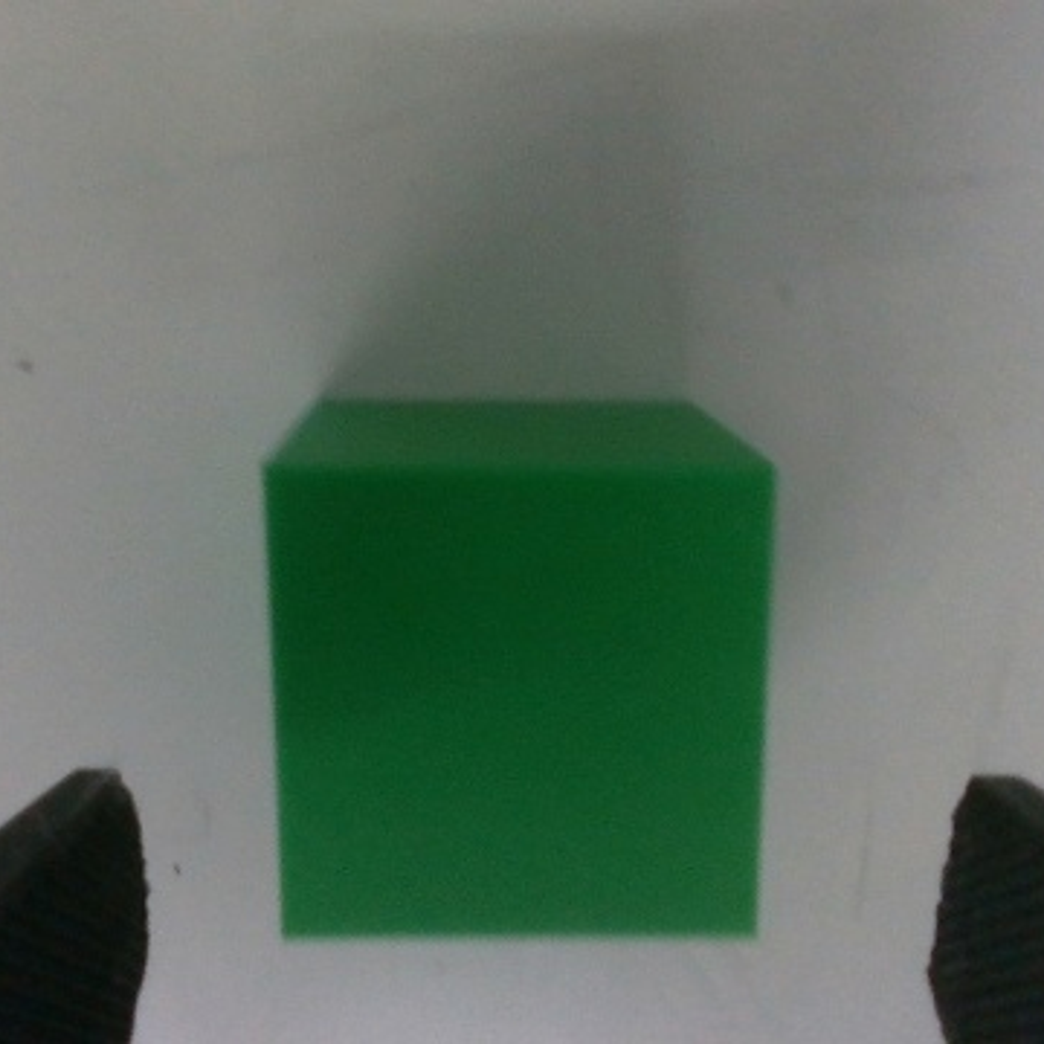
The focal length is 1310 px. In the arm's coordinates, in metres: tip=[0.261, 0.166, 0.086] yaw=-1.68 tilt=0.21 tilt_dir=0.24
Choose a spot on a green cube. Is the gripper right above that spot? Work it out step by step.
Green cube: pixel (517, 703)
Where the gripper would land: (550, 775)
Offset right in the image ~ -0.004 m
Offset up in the image ~ 0.009 m
Image right, in the arm's axes = (cos(yaw), sin(yaw)) = (cos(-1.68), sin(-1.68)) = (-0.109, -0.994)
Image up, in the arm's axes = (-sin(yaw), cos(yaw)) = (0.994, -0.109)
Move = offset right * image right + offset up * image up = -0.004 * (-0.109, -0.994) + 0.009 * (0.994, -0.109) = (0.009, 0.003) m
Goal = tip + move = (0.261, 0.166) + (0.009, 0.003) = (0.270, 0.169) m
Distance to move = sqrt(0.009**2 + 0.003**2) = 0.009 m
Lined up (within 0.02 m)? 0.009 < 0.02, so yes
